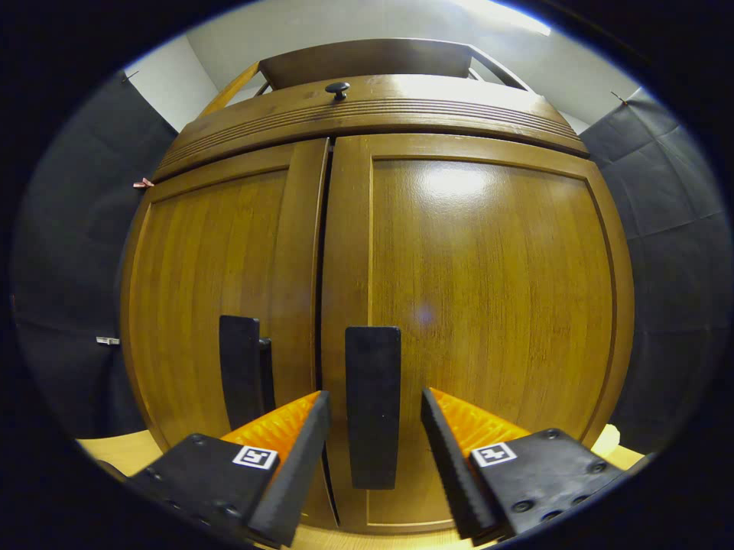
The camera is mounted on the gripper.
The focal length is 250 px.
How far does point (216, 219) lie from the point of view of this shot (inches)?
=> around 7.7 inches
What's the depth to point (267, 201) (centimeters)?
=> around 19.0 centimeters
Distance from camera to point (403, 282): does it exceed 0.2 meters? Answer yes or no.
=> no
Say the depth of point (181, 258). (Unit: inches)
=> around 7.6 inches
